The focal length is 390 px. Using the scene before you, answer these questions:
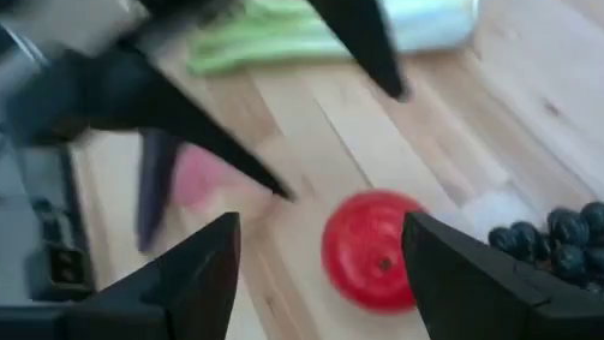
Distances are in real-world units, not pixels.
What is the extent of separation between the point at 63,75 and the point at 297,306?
0.795 ft

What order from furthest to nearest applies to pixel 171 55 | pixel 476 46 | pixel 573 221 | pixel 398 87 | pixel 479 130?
1. pixel 171 55
2. pixel 476 46
3. pixel 479 130
4. pixel 573 221
5. pixel 398 87

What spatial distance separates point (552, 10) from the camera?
33.2 centimetres

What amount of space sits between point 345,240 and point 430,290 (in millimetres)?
161

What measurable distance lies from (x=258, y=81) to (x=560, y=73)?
268 mm

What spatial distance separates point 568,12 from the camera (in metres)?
0.327

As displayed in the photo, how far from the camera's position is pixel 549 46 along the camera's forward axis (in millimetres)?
322

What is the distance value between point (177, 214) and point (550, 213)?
307 mm

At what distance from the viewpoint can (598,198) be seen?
27.0 centimetres

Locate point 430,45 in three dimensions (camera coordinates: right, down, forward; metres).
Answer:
(0.110, -0.108, 0.337)

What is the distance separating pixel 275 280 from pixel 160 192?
0.470 ft

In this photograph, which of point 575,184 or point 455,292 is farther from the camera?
point 575,184

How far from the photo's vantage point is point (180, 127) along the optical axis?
0.463ft

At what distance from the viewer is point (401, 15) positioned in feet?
1.083

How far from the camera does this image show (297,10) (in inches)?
15.25

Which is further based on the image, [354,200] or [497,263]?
[354,200]

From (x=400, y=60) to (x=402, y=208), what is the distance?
0.557 feet

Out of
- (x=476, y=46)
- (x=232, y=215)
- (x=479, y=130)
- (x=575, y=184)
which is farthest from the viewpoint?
(x=476, y=46)

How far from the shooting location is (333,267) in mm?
248

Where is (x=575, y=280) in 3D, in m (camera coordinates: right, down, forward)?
(0.152, 0.061, 0.222)

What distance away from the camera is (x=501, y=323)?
65 mm

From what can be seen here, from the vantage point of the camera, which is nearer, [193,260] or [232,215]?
[193,260]

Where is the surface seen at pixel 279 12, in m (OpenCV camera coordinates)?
(-0.024, -0.162, 0.396)
